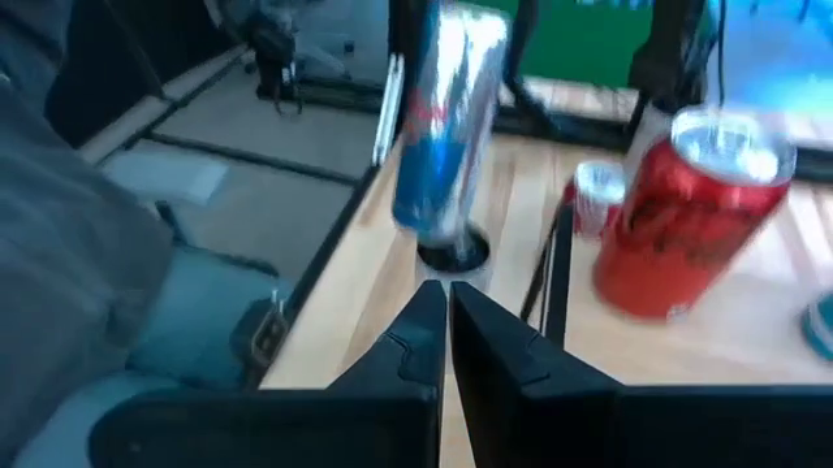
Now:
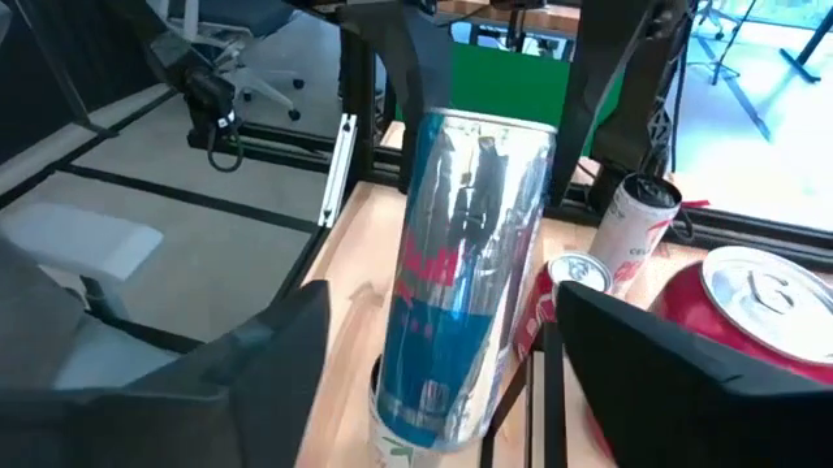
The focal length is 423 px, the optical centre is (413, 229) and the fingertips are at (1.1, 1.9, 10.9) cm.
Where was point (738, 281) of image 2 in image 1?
[701, 136]
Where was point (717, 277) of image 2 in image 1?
[685, 134]
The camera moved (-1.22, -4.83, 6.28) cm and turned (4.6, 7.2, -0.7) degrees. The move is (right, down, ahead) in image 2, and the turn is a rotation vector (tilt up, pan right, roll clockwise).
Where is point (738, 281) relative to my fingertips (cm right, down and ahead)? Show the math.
In image 1: (701, 136)
Lens distortion: small
With the camera's turn undone = (701, 136) rotated by (-4.6, -7.2, 0.7) degrees = (627, 179)
Parallax in x = 627 - 738 = -111 px
Pixels from centre = 627 - 413 = 214 px
Depth = (focal length × move right - pixels from centre × move ahead) / parallax = (423 × (-1.22) - 214 × 6.28) / (-111) = (-516.06 - 1343.92) / (-111) = -1859.98 / (-111) = 16.8 cm
Right of the camera ≈ 13.1 cm
Down from the camera ≈ 2.1 cm
From the fingertips = (right, down, depth) - fingertips = (13.1, 2.1, 16.8) - (1.1, 1.9, 10.9) = (12.0, 0.2, 5.9) cm
Between the fingers? no
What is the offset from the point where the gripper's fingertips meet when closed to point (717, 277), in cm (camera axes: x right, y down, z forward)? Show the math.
In image 1: (685, 134)
Lens distortion: small
With the camera's turn undone = (685, 134) rotated by (-4.6, -7.2, 0.7) degrees = (613, 177)
Parallax in x = 613 - 717 = -104 px
Pixels from centre = 613 - 413 = 200 px
Depth = (focal length × move right - pixels from centre × move ahead) / parallax = (423 × (-1.22) - 200 × 6.28) / (-104) = (-516.06 - 1256) / (-104) = -1772.06 / (-104) = 17.0 cm
Right of the camera ≈ 12.4 cm
Down from the camera ≈ 2.0 cm
From the fingertips = (right, down, depth) - fingertips = (12.4, 2.0, 17.0) - (1.1, 1.9, 10.9) = (11.3, 0.1, 6.1) cm
Between the fingers? no
